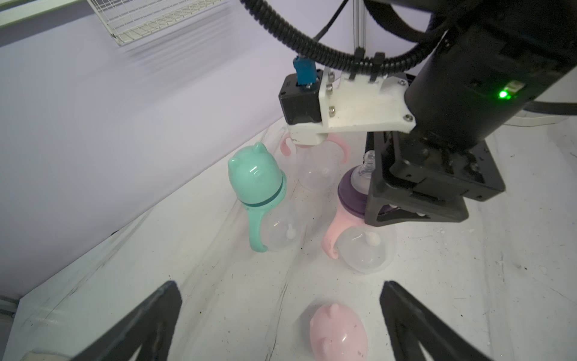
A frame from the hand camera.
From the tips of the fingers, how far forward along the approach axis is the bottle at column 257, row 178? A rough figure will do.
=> Around 154 millimeters.
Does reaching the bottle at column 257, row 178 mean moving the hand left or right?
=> Left.
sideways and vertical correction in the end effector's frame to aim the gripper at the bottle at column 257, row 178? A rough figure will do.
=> Left 31 millimeters and down 22 millimeters.
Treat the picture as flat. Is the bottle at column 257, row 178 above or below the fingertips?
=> Above.
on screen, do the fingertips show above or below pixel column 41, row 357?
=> Above.
